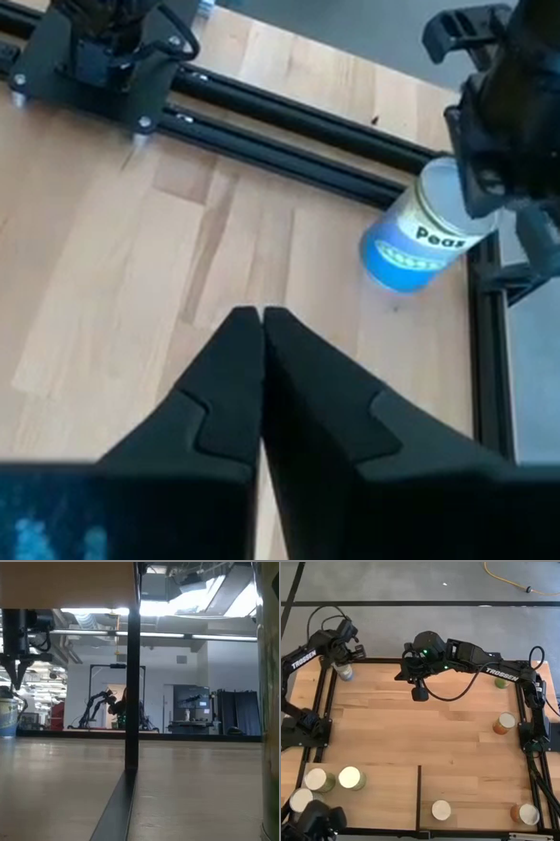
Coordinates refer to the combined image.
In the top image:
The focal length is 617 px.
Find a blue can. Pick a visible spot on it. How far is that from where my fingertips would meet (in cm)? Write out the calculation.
Where the fingertips would meet: at (256, 347), depth ≈ 10.9 cm
Blue can: at (425, 237), depth ≈ 45.1 cm
Forward = object depth - fingertip depth = 45.1 - 10.9 = 34.2 cm
Right of the fingertips ≈ 15.8 cm
Down from the fingertips ≈ -2.2 cm
Total distance = √(forward² + right² + down²) = √(34.2² + 15.8² + (-2.2)²) = 37.7 cm
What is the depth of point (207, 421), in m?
0.066
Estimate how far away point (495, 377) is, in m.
0.475
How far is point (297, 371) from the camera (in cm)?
8.0
